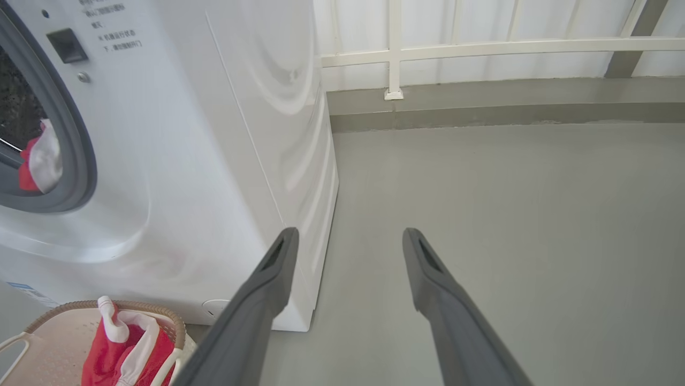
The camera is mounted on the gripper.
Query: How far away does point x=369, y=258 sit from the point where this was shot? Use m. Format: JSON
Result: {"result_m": 0.570}
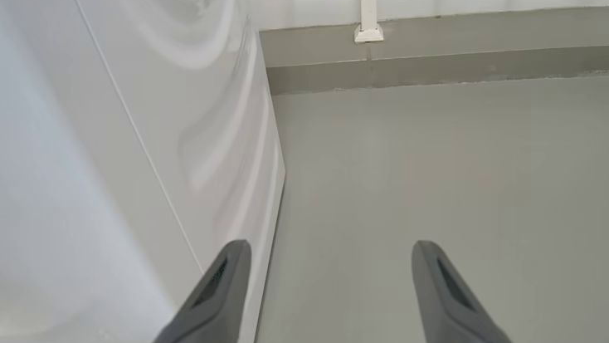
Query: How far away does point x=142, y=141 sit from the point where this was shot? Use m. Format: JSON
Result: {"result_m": 0.275}
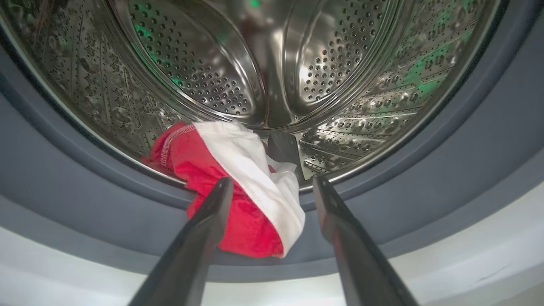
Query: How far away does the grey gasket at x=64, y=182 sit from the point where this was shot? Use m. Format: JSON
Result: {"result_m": 0.138}
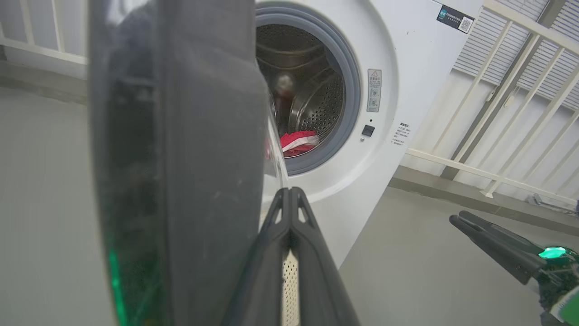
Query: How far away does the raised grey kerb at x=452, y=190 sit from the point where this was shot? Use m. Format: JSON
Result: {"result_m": 1.413}
